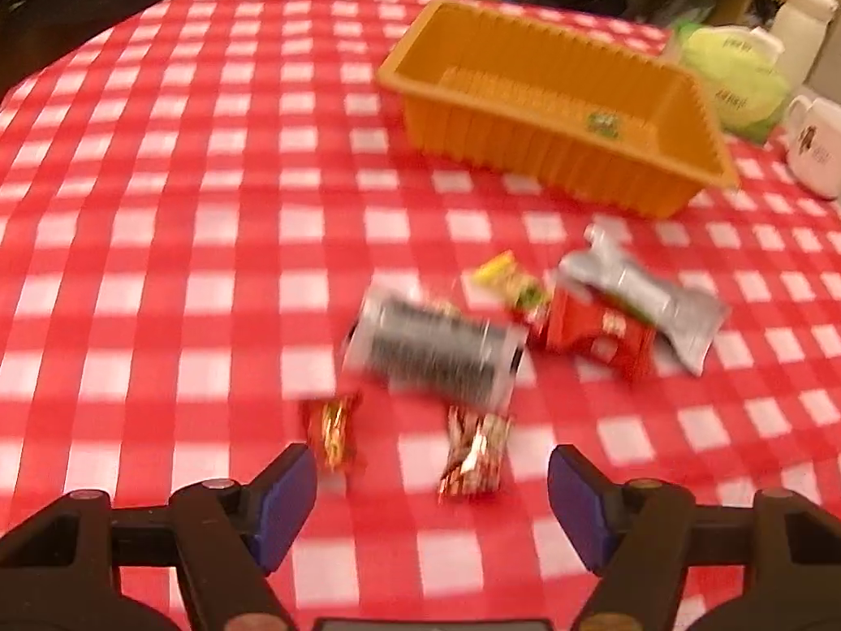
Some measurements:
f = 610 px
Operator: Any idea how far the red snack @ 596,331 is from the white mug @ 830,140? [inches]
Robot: Taking depth into account, the red snack @ 596,331 and the white mug @ 830,140 are 15.9in apart.
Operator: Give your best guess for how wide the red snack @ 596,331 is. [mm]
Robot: To fit around the red snack @ 596,331, the fingers should spread 32mm.
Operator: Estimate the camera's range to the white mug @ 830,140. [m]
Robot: The white mug @ 830,140 sits 0.503m from the camera.
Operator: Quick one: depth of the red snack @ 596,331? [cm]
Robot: The z-distance from the camera to the red snack @ 596,331 is 32.8cm.
